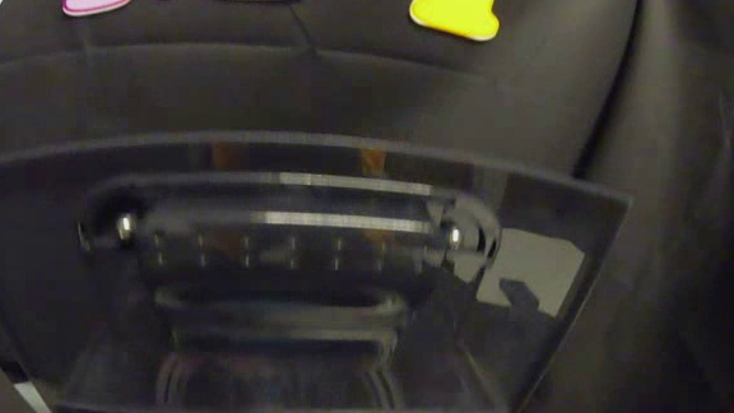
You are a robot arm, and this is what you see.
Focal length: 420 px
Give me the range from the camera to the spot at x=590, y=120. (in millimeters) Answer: 723mm
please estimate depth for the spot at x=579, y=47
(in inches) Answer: 25.4in
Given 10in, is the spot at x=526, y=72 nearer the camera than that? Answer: no
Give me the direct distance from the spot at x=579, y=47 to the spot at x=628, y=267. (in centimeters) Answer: 46.3cm
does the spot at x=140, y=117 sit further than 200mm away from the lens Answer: yes
